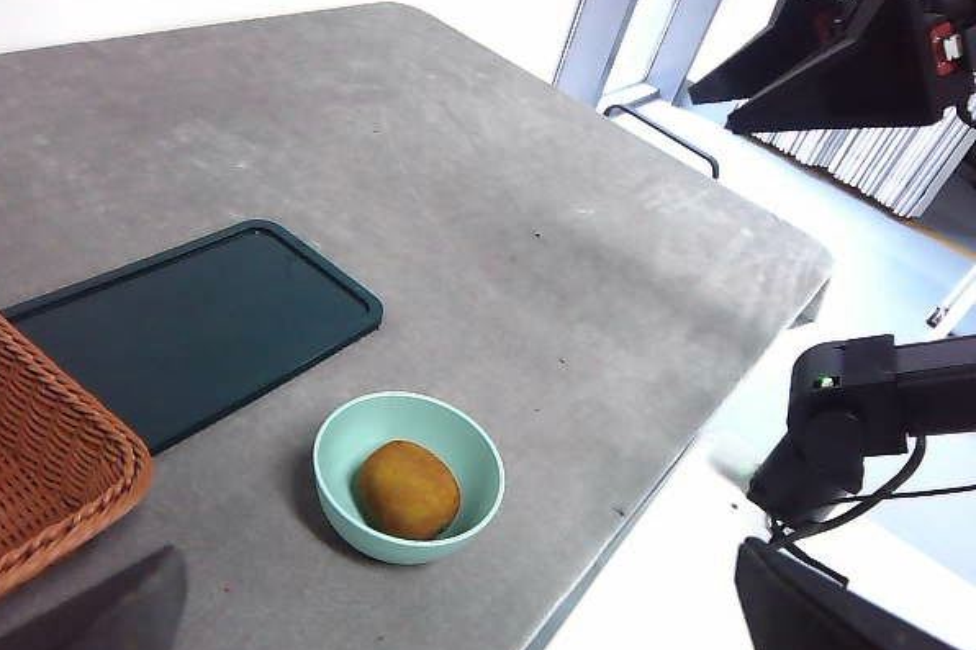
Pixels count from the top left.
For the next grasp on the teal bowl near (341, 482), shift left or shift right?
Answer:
Left.
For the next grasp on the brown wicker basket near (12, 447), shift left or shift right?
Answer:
Left.
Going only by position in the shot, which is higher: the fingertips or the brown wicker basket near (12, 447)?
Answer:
The brown wicker basket near (12, 447).
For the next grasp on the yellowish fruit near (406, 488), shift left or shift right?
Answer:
Left.
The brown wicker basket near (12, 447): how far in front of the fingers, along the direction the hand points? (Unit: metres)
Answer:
About 0.298 m.
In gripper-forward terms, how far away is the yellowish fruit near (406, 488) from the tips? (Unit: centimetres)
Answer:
About 30.3 cm.
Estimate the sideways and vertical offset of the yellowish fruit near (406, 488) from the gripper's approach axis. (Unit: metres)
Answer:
0.037 m left / 0.151 m down.
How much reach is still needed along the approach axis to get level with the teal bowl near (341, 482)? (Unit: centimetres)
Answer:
About 32.8 cm.
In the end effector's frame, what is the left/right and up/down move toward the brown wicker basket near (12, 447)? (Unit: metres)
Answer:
0.269 m left / 0.120 m down.
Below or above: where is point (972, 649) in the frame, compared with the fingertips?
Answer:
Below.
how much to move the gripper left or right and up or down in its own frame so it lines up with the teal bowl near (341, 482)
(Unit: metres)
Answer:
0.082 m left / 0.160 m down.
